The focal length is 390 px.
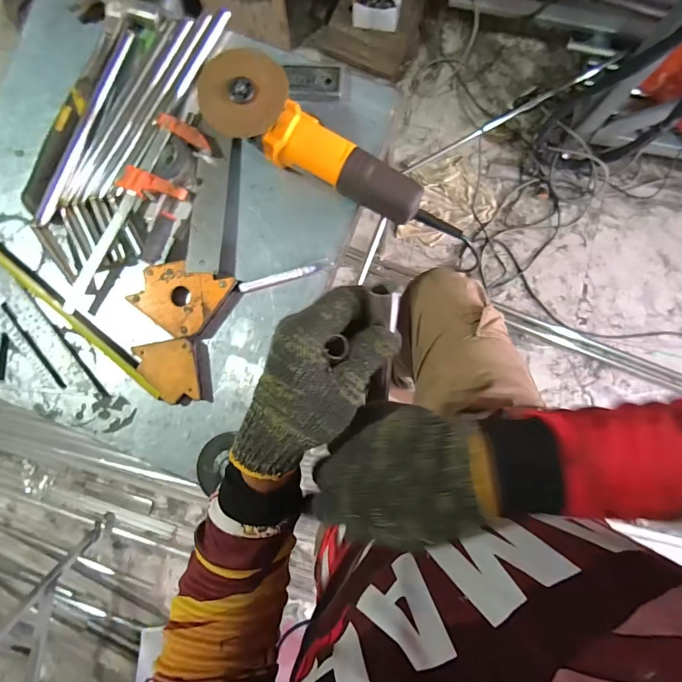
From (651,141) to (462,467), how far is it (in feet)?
4.334

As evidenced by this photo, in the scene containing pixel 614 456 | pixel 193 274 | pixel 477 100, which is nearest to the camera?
pixel 614 456

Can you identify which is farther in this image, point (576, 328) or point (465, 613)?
point (576, 328)

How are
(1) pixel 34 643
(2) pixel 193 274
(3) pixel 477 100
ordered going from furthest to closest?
1. (3) pixel 477 100
2. (1) pixel 34 643
3. (2) pixel 193 274

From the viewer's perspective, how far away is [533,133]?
1.265 m

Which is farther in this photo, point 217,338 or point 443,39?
point 443,39

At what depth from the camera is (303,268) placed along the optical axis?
51.4 cm

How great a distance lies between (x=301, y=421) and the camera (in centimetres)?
26.4

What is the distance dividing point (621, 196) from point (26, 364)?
166.4 centimetres

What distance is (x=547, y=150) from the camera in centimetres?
126.7

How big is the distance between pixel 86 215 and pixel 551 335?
131.6 cm

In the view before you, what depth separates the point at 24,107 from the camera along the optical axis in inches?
22.09

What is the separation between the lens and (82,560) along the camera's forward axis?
1.254 metres

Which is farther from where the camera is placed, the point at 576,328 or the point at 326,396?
the point at 576,328

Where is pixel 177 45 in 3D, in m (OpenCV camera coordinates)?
(-0.228, -0.410, 0.537)

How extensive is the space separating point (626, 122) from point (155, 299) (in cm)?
136.3

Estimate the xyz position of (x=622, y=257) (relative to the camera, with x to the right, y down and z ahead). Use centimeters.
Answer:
(94.2, -27.9, 129.4)

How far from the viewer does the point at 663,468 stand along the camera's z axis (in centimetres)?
23.2

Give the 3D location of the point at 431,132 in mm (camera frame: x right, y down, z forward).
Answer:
(315, -728, 1352)

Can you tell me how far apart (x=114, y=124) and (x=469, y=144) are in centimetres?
115.6

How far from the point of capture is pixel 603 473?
0.234m

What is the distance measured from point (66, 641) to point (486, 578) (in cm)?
162.1

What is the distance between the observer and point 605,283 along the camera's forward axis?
129.8cm
